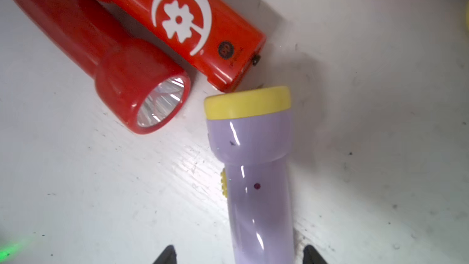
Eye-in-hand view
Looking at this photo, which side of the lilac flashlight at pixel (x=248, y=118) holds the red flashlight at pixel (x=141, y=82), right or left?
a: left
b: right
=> a
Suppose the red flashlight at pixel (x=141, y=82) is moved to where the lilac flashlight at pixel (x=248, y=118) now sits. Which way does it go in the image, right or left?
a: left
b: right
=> b
